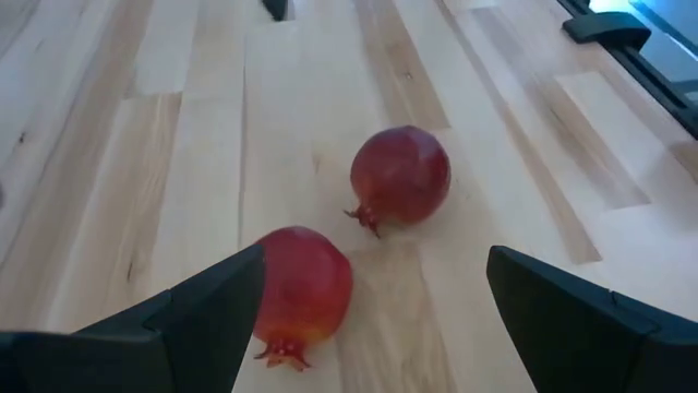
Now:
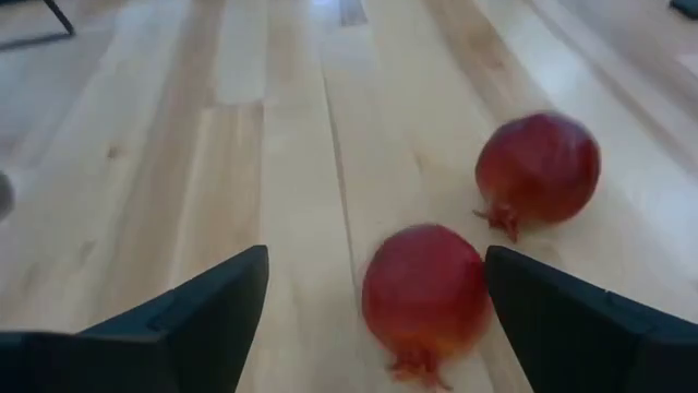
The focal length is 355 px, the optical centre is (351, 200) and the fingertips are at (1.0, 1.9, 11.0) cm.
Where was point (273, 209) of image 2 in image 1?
[175, 204]
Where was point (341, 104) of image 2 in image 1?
[256, 101]
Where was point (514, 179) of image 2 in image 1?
[374, 185]
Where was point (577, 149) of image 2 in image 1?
[428, 160]
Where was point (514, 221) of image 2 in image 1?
[374, 222]
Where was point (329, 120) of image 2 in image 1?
[242, 117]
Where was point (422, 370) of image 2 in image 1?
[291, 355]
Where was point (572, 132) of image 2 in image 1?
[426, 145]
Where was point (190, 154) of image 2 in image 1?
[103, 144]
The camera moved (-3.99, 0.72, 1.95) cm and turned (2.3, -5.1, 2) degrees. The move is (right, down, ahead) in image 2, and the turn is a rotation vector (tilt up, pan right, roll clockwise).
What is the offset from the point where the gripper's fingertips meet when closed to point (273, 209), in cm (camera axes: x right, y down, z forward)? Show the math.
Same point in image 1: (175, 204)
Lens distortion: small
With the camera's turn undone = (175, 204) rotated by (-2.3, 5.1, -2) degrees = (213, 223)
Shift in x = 213 - 273 = -60 px
Pixels from centre = 213 - 351 = -138 px
Depth = (focal length × move right - pixels from centre × move ahead) / shift = (355 × (-3.99) - (-138) × 1.95) / (-60) = (-1416.45 - (-269.1)) / (-60) = -1147.35 / (-60) = 19.1 cm
Right of the camera = (x - centre x) × depth / focal length = (273 - 351) × 19.1 / 355 = -4.2 cm
Down from the camera = (y - centre y) × depth / focal length = (209 - 200) × 19.1 / 355 = 0.5 cm
From the fingertips = (right, down, depth) - fingertips = (-4.2, 0.5, 19.1) - (1.0, 1.9, 11.0) = (-5.2, -1.4, 8.1) cm
Between the fingers? no
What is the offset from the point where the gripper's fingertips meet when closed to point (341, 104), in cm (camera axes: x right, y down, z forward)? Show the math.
Same point in image 1: (256, 101)
Lens distortion: small
With the camera's turn undone = (256, 101) rotated by (-2.3, 5.1, -2) degrees = (287, 121)
Shift in x = 287 - 341 = -54 px
Pixels from centre = 287 - 351 = -64 px
Depth = (focal length × move right - pixels from centre × move ahead) / shift = (355 × (-3.99) - (-64) × 1.95) / (-54) = (-1416.45 - (-124.8)) / (-54) = -1291.65 / (-54) = 23.9 cm
Right of the camera = (x - centre x) × depth / focal length = (341 - 351) × 23.9 / 355 = -0.7 cm
Down from the camera = (y - centre y) × depth / focal length = (104 - 200) × 23.9 / 355 = -6.5 cm
From the fingertips = (right, down, depth) - fingertips = (-0.7, -6.5, 23.9) - (1.0, 1.9, 11.0) = (-1.7, -8.4, 12.9) cm
Between the fingers? no
